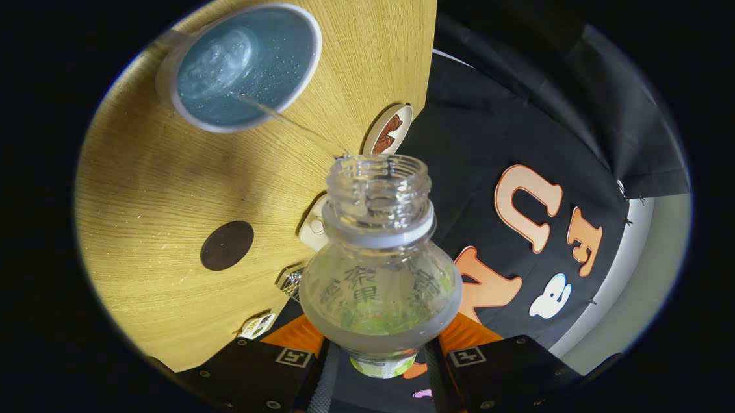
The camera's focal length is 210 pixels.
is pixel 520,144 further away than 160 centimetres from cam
no
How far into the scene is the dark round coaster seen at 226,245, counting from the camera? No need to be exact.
roughly 24 centimetres
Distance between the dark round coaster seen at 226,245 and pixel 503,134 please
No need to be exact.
roughly 90 centimetres
